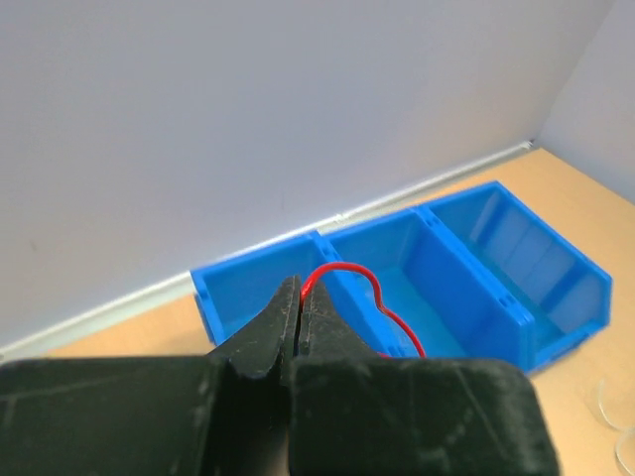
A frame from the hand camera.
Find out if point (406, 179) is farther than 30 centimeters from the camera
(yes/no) Yes
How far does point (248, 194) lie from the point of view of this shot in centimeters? Roughly 52.4 centimeters
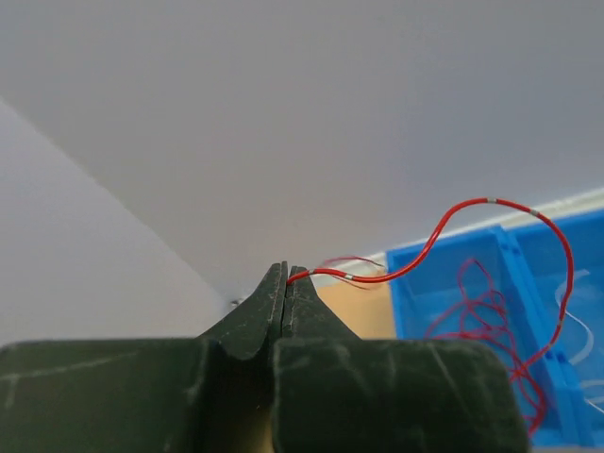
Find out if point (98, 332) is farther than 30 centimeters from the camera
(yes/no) Yes
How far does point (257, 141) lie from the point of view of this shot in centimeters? Roughly 49.4 centimeters
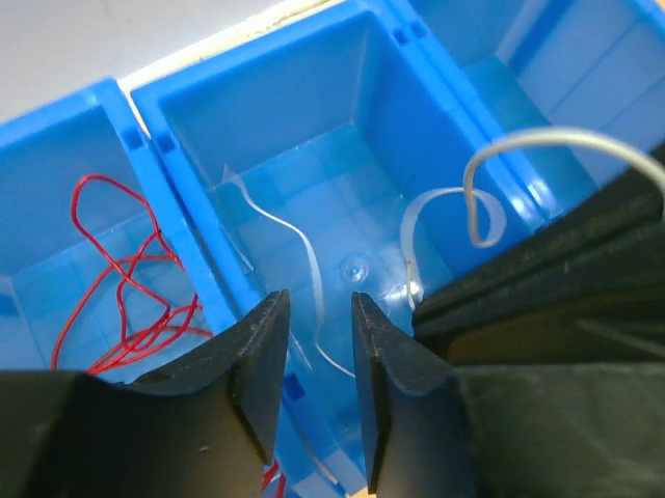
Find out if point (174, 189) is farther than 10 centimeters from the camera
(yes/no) Yes
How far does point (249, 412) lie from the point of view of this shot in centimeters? Roughly 7.9 centimeters
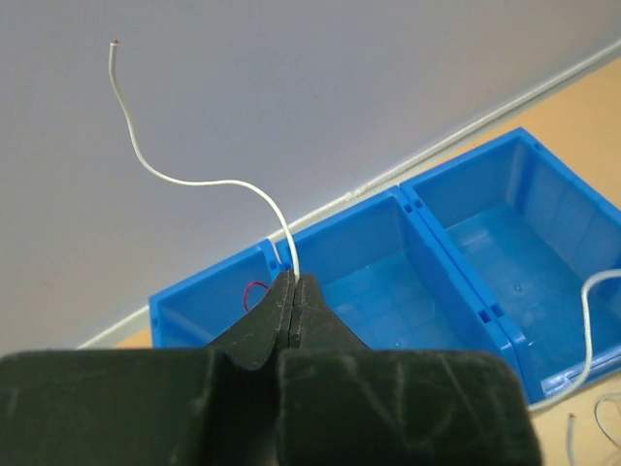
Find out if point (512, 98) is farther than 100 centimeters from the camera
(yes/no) No
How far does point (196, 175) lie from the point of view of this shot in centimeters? Roughly 45.8 centimeters
